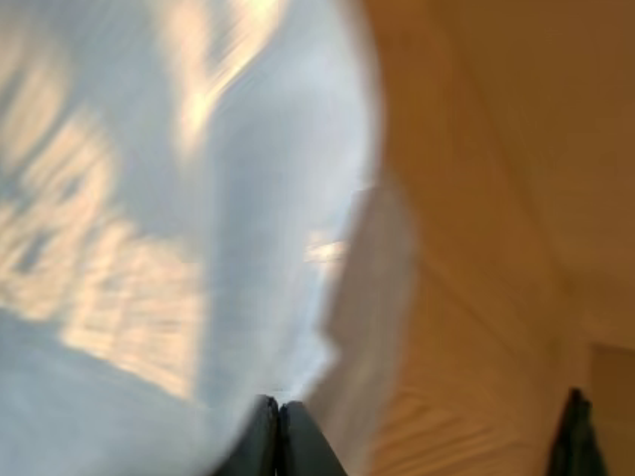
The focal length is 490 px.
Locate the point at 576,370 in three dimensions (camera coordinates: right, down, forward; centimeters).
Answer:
(38.1, 19.7, 74.9)

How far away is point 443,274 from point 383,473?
0.429ft

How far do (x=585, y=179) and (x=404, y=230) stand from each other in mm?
317

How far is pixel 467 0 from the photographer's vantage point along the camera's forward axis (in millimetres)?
317

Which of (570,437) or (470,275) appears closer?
(470,275)

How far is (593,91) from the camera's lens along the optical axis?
1.255 ft

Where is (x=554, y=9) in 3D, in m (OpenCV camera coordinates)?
(0.149, -0.144, 0.323)

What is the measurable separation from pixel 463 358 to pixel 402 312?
114 mm

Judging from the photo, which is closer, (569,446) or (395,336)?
(395,336)

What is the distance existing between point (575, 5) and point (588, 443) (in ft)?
2.459

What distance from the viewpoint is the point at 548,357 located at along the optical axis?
59.2 cm

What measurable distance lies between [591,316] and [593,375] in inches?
5.44

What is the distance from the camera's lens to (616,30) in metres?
0.323

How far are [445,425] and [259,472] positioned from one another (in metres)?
0.326

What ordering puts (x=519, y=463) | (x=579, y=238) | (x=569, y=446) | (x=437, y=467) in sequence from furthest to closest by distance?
(x=569, y=446)
(x=579, y=238)
(x=519, y=463)
(x=437, y=467)

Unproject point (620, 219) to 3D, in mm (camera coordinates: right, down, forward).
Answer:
(333, -20, 565)

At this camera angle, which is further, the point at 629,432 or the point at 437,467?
the point at 629,432

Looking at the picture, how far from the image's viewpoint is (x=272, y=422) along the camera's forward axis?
82 mm

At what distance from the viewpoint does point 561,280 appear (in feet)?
2.023

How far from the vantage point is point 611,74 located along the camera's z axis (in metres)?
0.359

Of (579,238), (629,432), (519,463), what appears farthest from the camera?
(629,432)

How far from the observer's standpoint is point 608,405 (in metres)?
1.103

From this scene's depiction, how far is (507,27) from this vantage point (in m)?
0.351
